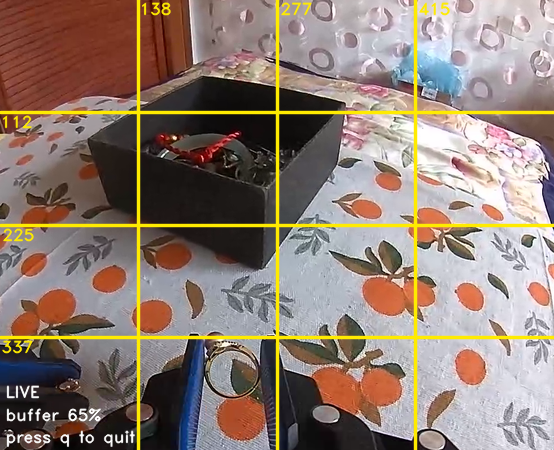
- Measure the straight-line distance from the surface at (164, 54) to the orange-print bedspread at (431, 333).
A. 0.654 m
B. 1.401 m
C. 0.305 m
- B.
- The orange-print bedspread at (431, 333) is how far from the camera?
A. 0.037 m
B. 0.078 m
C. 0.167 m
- C.
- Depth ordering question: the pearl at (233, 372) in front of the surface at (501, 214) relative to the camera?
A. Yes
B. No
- A.
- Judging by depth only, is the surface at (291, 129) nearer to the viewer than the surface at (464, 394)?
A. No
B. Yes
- A.
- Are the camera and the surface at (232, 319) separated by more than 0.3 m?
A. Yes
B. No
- B.
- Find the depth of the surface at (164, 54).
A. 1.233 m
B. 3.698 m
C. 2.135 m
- A.
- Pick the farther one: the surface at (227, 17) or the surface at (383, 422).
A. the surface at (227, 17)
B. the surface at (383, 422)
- A.
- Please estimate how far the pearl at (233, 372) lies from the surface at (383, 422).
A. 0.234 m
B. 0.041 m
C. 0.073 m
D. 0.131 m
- C.
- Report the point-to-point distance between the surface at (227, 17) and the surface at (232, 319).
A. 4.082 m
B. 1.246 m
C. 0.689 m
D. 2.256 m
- D.
